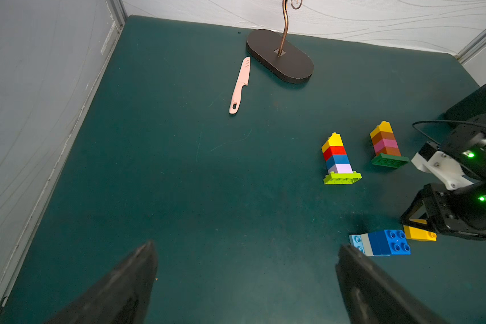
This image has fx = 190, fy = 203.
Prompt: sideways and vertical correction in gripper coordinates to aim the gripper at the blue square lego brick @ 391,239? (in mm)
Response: Shift 220mm right and 158mm down.

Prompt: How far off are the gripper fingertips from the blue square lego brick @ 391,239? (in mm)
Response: approx 304mm

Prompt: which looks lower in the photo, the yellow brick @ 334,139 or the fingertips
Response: The fingertips are lower in the photo.

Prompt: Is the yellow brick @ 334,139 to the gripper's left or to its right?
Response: Right, as far as I can tell.

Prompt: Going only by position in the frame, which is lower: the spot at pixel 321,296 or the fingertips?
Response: In the frame, the spot at pixel 321,296 appears lower than the fingertips.

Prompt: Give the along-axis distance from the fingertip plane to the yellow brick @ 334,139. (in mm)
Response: Still 304mm.

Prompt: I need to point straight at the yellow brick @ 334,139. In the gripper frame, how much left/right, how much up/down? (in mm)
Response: It's 184mm right and 78mm down.

